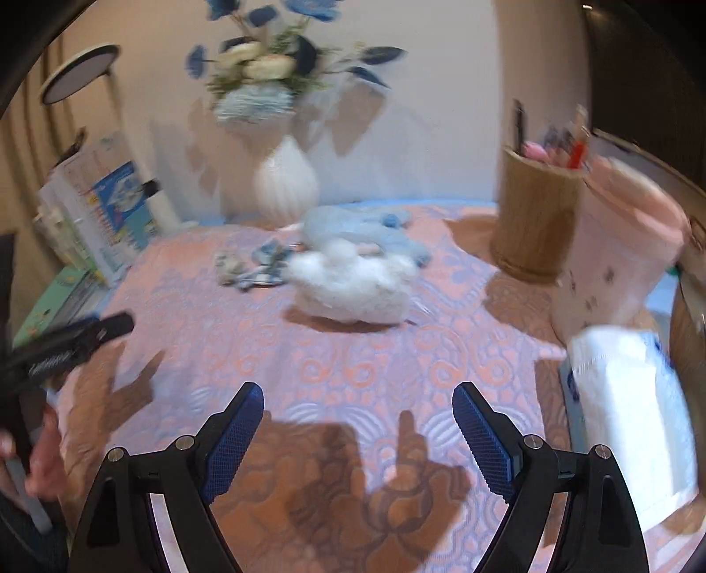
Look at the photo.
<question>is the spot at pixel <166, 247> nearer to camera compared to the spot at pixel <505, 253>
(Y/N)</question>
<answer>N.</answer>
<question>Tell me the distance from the viewpoint to the spot at pixel <413, 522>. [cm]</question>
<answer>In this image, the depth of the spot at pixel <413, 522> is roughly 11.9 centimetres.</answer>
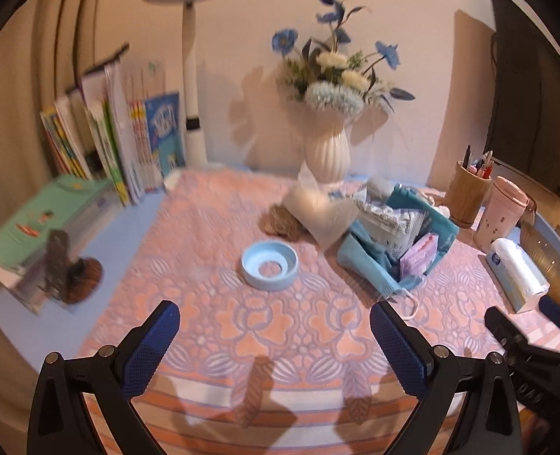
<question>is the spot at pixel <168, 98> nearer to camera compared to the spot at pixel <398, 215>
(Y/N)</question>
<answer>N.</answer>
<question>Tell me the distance from the viewpoint to the spot at pixel <170, 91>. [cm]</question>
<answer>In this image, the depth of the spot at pixel <170, 91> is roughly 45.0 centimetres.</answer>
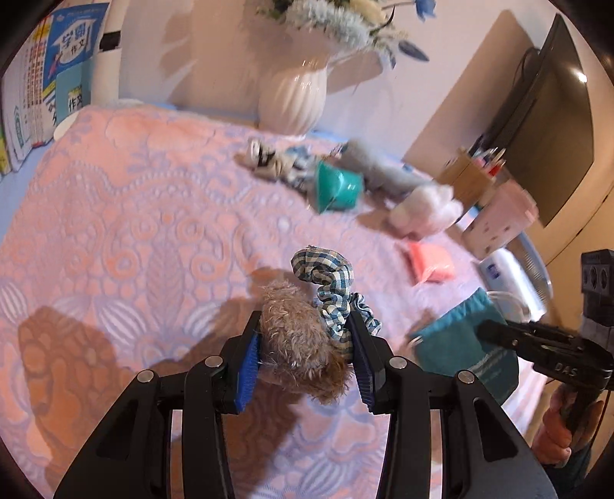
<question>is the spot at pixel <395, 336> nearer to camera compared to the spot at pixel <127, 267>
(Y/N)</question>
<answer>N.</answer>
<question>Tell me the distance from the viewpoint to the spot at pixel <381, 126>. [cm]</question>
<answer>In this image, the depth of the spot at pixel <381, 126> is roughly 41.8 centimetres.</answer>
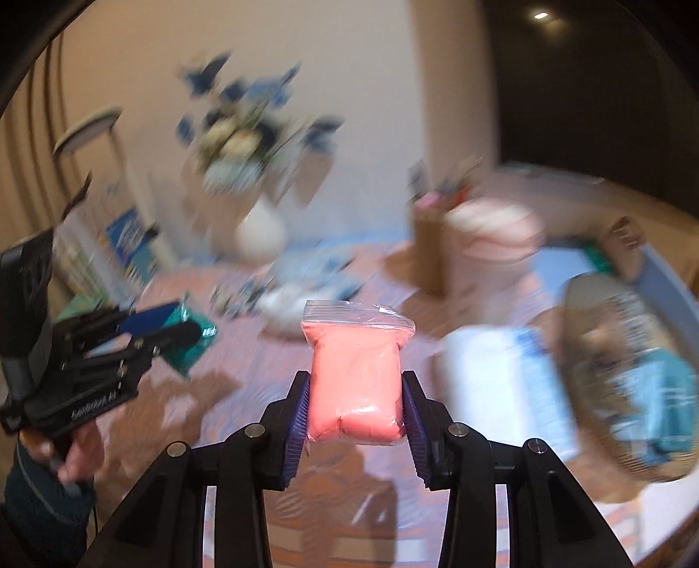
<question>is the spot at pixel <148, 255> nearer to camera compared to the spot at pixel <262, 336>
(Y/N)</question>
<answer>N.</answer>
<question>Tell me the distance from the viewpoint to the spot at pixel <395, 384>. [cm]</question>
<answer>In this image, the depth of the spot at pixel <395, 384> is roughly 11.0 centimetres.</answer>
